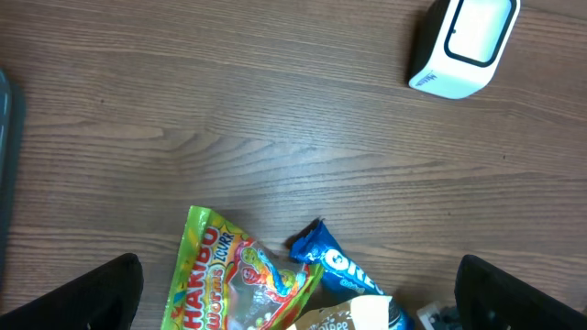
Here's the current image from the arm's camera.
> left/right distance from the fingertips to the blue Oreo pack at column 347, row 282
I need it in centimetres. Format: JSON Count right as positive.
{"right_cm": 6.1}
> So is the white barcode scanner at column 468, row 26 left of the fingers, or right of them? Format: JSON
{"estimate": "right"}
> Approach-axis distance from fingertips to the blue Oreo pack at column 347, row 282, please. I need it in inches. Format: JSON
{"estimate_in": 7.2}
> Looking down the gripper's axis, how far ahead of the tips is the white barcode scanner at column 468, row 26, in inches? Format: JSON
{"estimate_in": 12.3}
